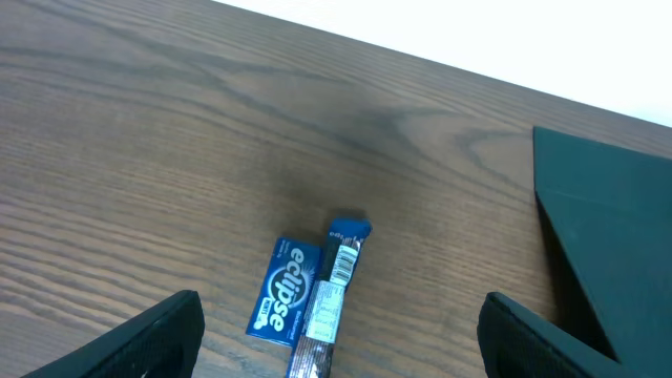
The blue Eclipse gum pack at [276, 319] — depth? A rough figure will do.

25 cm

Not the length, the width: how wide is the blue Eclipse gum pack at [276, 319]? A rough figure will do.

4 cm

The blue Eclipse gum pack at [276, 319]: how long? A rough figure will do.

7 cm

